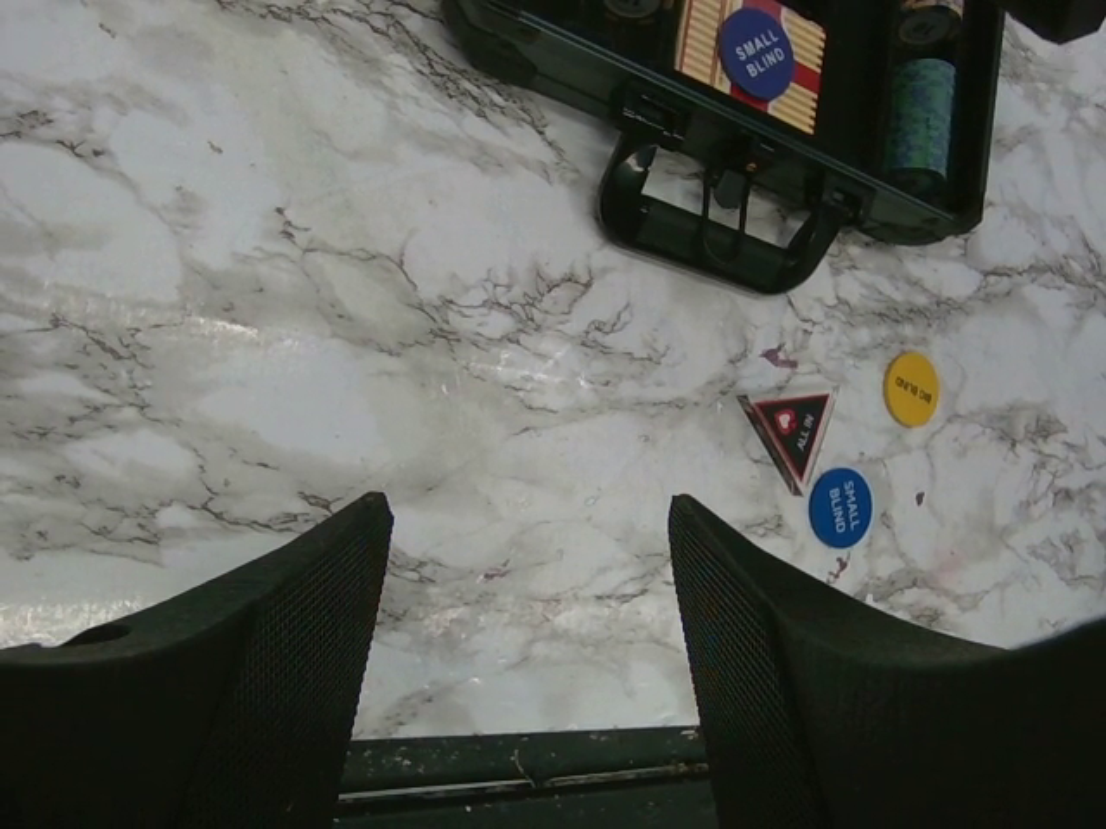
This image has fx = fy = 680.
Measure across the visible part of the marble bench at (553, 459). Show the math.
True size ≈ 30.8 cm
Edge pixels: (553, 104), (553, 727)
Apparent size = 727 - 104 = 623 px
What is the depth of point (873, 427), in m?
0.424
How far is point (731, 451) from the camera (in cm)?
37.8
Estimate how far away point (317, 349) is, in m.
0.289
